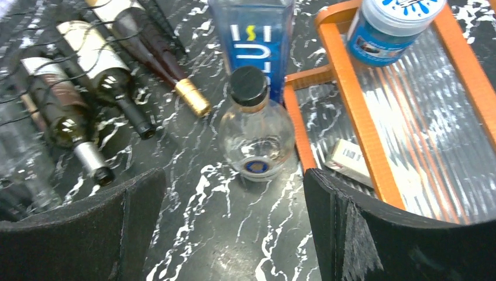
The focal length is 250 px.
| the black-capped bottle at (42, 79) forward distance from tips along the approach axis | 10 inches |
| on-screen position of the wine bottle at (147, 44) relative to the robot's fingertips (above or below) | above |
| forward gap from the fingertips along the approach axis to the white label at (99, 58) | 11 inches |
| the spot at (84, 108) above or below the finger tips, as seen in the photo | above |
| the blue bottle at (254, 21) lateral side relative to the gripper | right |
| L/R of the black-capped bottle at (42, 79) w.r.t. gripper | left |
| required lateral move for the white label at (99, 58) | left |
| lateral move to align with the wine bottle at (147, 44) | 6 inches to the left |
